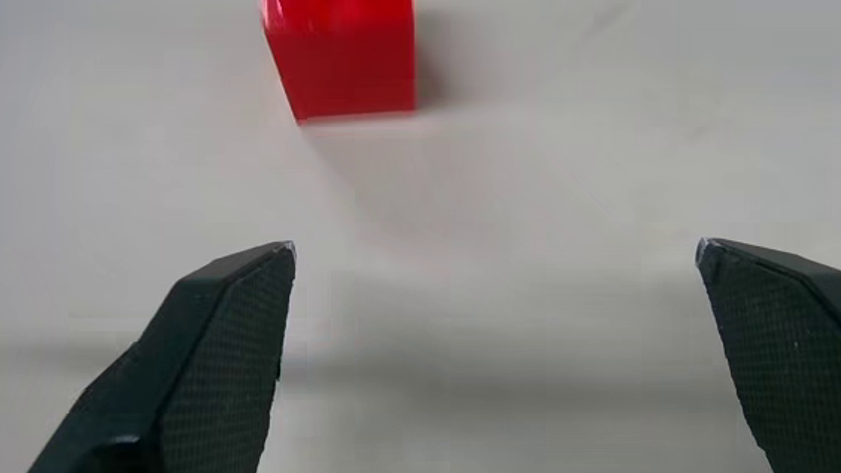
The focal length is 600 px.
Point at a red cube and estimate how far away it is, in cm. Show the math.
Position in the image: (340, 9)
Opposite edges: (262, 15), (413, 9)
Size in the image = sqrt((413 - 262)**2 + (15 - 9)**2) = 151 px
Physical size ~ 2.9 cm
Distance from the camera = focal length * physical size / size in the image = 600 * 2.9 / 151 = 11.5 cm
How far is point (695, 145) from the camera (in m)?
0.140
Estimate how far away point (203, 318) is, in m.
0.068
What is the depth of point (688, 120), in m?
0.143
